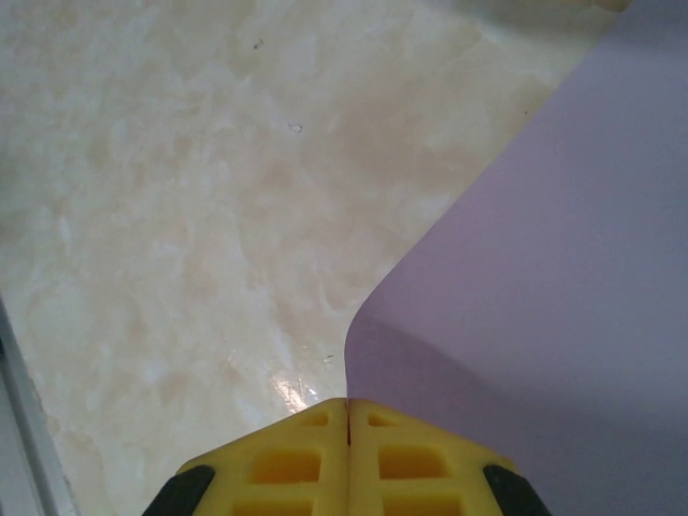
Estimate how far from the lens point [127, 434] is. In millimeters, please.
From the viewpoint of this photo, point [127, 434] is 171mm away.

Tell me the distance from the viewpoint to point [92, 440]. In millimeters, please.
The z-distance from the camera to point [92, 440] is 178mm.

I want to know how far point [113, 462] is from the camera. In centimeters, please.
The estimated depth of point [113, 462] from the camera is 17cm.

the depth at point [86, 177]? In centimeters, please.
Point [86, 177] sits 23cm from the camera.

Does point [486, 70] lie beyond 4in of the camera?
yes

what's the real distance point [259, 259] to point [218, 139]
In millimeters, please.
The Euclidean distance from point [259, 259] to point [218, 139] measures 67mm.

